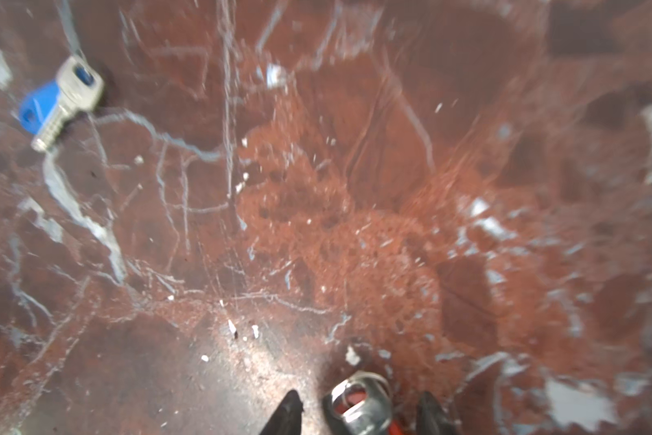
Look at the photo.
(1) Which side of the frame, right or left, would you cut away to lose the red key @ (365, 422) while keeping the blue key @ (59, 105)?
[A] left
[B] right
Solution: B
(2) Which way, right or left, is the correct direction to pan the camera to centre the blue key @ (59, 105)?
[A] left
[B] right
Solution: A
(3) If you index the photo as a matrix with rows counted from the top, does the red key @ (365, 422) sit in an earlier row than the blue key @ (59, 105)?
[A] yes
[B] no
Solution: B
